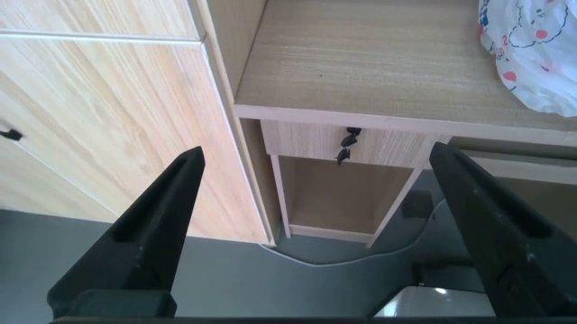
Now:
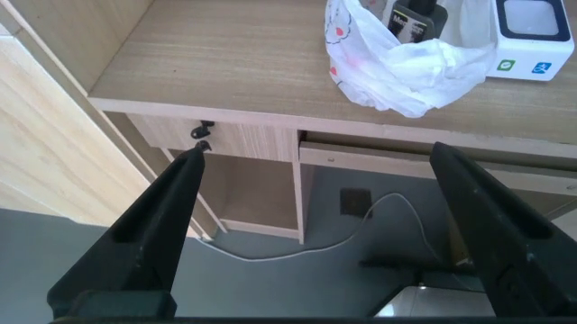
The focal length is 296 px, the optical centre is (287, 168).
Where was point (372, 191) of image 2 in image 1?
[433, 193]
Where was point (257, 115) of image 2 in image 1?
[427, 123]
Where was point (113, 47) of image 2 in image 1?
[247, 50]
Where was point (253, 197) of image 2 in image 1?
[321, 201]
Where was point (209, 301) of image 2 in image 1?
[281, 308]
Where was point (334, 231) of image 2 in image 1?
[399, 234]
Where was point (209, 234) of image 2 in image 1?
[275, 239]
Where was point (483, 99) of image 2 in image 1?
out of view
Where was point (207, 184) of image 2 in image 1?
[287, 190]
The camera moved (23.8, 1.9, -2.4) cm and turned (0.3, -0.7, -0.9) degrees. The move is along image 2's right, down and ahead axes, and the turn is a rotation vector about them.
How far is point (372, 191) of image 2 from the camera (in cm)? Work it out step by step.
Match in image 1: (433, 193)
Lens distortion: small
Corrected for the turn = (433, 193) rotated by (-0.3, 0.7, 0.9) degrees = (437, 197)
Shift in x = 437 − 372 = 65 px
Pixels from centre = 437 − 287 = 150 px
Depth = (focal length × move right − pixels from centre × move ahead) ÷ shift = (296 × 23.8 − 150 × (-2.4)) ÷ 65 = (7044.8 − (-360)) ÷ 65 = 7404.8 ÷ 65 = 113.9 cm
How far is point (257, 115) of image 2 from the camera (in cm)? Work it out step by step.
Match in image 1: (427, 123)
Lens distortion: small
Corrected for the turn = (427, 123) rotated by (-0.3, 0.7, 0.9) degrees = (432, 127)
Shift in x = 432 − 257 = 175 px
Pixels from centre = 432 − 287 = 145 px
Depth = (focal length × move right − pixels from centre × move ahead) ÷ shift = (296 × 23.8 − 145 × (-2.4)) ÷ 175 = (7044.8 − (-348)) ÷ 175 = 7392.8 ÷ 175 = 42.2 cm
